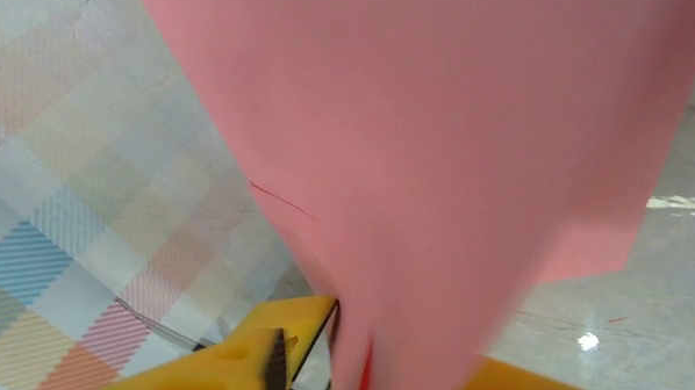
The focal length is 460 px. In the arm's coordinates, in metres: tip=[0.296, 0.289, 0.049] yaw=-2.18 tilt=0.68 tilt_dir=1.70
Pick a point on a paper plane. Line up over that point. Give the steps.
Paper plane: pixel (423, 108)
Going straight down, the gripper lands at: (410, 215)
Offset right in the image: about -0.002 m
Offset up in the image: about 0.035 m
Image right, in the arm's axes = (cos(yaw), sin(yaw)) = (cos(-2.18), sin(-2.18)) = (-0.572, -0.820)
Image up, in the arm's axes = (-sin(yaw), cos(yaw)) = (0.820, -0.572)
Move = offset right * image right + offset up * image up = -0.002 * (-0.572, -0.820) + 0.035 * (0.820, -0.572) = (0.030, -0.018) m
Target = tip + move = (0.296, 0.289) + (0.030, -0.018) = (0.326, 0.271) m
Distance to move = sqrt(0.030^2 + (-0.018)^2) = 0.035 m
Lined up before the move (within 0.02 m)? 0.035 >= 0.02, so no
